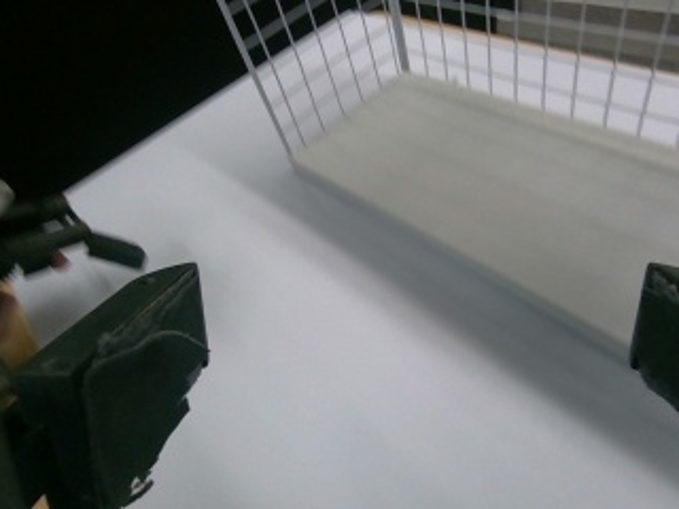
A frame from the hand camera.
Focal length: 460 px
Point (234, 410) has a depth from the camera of 28.6 centimetres.
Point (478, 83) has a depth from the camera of 42.2 centimetres.
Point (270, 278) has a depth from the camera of 34.5 centimetres.
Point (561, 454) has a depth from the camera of 21.4 centimetres.
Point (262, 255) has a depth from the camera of 36.3 centimetres.
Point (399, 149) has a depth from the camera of 37.3 centimetres.
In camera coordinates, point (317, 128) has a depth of 45.1 centimetres.
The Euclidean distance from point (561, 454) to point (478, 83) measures 33.1 centimetres.
